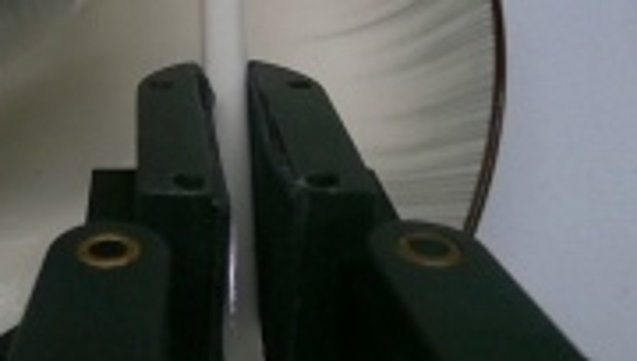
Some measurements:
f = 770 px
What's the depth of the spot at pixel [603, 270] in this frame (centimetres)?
14.4

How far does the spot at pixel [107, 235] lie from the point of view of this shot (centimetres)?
7.1

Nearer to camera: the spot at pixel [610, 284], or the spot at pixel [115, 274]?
spot at pixel [115, 274]

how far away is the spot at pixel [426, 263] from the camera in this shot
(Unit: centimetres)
7.3

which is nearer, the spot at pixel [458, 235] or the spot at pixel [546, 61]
spot at pixel [458, 235]

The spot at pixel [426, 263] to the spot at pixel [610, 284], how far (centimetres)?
8.0

